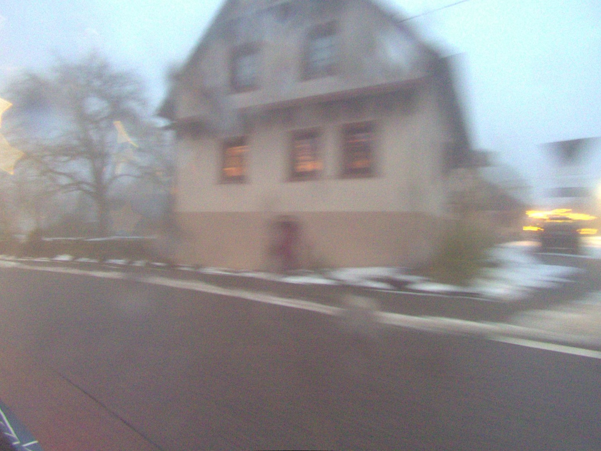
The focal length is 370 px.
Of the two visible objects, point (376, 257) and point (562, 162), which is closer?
point (562, 162)

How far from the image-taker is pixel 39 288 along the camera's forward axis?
9195mm

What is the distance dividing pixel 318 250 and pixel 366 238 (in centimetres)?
142

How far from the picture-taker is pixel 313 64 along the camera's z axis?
1.11m

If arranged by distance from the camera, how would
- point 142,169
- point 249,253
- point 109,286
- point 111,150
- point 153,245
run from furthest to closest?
1. point 111,150
2. point 142,169
3. point 153,245
4. point 249,253
5. point 109,286

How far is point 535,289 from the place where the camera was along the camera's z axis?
7.09 m

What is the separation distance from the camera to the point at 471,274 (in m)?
7.44

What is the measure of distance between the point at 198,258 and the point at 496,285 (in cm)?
879

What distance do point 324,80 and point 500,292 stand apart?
269 inches

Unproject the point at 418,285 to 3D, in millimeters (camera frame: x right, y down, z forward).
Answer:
(2318, 1149, 7403)

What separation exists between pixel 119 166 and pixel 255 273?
49.6 ft

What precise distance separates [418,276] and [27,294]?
8.67 m

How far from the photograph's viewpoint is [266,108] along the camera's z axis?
4.63 ft

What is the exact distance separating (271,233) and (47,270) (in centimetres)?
784

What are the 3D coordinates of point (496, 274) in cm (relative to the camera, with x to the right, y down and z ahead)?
(380, 92, 733)

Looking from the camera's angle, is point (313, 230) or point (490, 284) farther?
point (313, 230)

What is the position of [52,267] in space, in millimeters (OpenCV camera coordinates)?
(-8890, 1476, 13363)

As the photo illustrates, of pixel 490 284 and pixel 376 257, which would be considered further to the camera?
pixel 376 257

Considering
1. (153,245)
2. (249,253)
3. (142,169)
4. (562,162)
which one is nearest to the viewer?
(562,162)

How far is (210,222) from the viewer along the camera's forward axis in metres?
12.2

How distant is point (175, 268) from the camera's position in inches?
479

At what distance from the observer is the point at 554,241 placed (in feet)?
46.6

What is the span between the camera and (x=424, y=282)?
7.45 m
